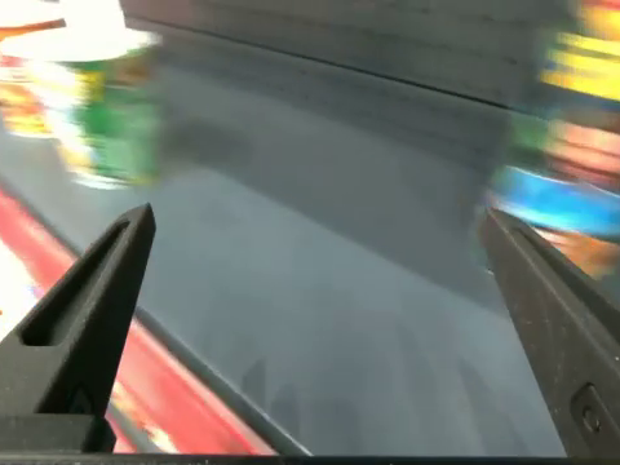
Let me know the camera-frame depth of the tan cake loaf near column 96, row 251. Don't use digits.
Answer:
Not found.
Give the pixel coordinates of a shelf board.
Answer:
column 305, row 322
